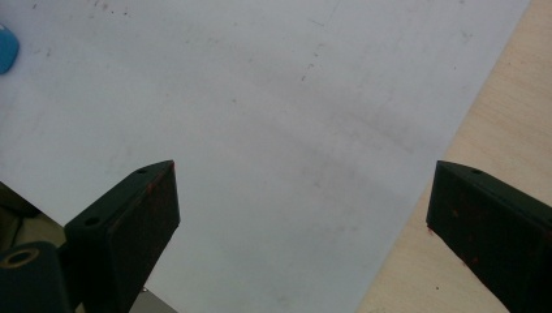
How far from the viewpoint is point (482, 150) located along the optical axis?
0.20 meters

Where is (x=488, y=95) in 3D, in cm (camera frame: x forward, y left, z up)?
(19.8, -15.0, 4.3)

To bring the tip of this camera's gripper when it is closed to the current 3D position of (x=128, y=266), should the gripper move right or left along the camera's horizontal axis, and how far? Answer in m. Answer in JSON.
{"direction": "left", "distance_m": 0.043}

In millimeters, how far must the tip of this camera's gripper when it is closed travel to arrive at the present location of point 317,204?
99

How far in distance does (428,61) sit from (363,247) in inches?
5.51

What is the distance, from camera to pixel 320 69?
8.41 inches

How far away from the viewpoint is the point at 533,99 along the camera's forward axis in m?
0.19

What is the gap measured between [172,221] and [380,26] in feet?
0.66

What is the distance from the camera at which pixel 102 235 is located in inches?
2.28

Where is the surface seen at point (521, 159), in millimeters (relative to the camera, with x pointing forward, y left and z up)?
(191, -168, -2)

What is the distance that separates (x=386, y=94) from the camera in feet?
0.67

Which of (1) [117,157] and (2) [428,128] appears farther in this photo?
(1) [117,157]

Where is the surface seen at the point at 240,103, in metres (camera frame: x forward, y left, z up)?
(0.221, 0.027, 0.041)

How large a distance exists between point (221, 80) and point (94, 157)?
0.13 m

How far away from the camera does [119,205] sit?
2.65 inches

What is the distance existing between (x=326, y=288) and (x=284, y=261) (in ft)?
0.11

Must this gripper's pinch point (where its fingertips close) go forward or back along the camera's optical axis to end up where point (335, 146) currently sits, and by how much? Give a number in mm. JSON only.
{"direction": "forward", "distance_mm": 94}

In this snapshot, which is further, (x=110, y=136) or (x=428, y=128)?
(x=110, y=136)

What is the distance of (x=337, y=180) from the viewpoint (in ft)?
0.67

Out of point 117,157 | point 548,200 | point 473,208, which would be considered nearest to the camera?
point 473,208

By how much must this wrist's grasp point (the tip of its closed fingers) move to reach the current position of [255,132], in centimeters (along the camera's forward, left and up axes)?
(10.4, 2.4, 2.5)

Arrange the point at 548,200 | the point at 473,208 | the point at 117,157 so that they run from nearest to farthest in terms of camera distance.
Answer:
the point at 473,208, the point at 548,200, the point at 117,157

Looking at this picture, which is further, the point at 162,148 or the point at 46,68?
the point at 46,68

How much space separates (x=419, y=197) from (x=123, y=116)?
239mm

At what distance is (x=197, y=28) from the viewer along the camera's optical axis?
23.3 cm

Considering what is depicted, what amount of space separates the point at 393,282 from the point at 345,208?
6.1 centimetres

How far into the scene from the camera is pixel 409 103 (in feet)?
0.66
